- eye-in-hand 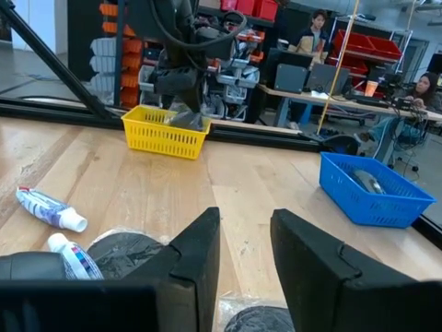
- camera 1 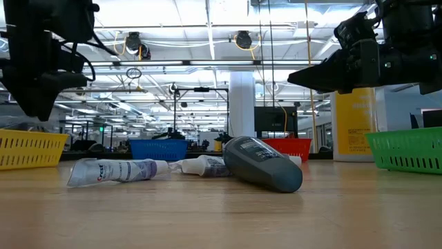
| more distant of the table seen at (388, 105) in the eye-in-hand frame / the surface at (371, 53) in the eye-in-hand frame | The surface at (371, 53) in the eye-in-hand frame. |
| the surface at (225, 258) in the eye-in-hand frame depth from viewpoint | 0.3 m. |
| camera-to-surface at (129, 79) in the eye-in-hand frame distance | 2.2 m. |
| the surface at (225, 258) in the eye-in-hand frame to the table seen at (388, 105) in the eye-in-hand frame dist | 2.4 m. |
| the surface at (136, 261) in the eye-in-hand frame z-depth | 0.3 m. |
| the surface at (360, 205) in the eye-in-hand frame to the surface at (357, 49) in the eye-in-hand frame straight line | 3.7 m. |
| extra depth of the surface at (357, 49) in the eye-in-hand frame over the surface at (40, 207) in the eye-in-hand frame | 3.2 m. |
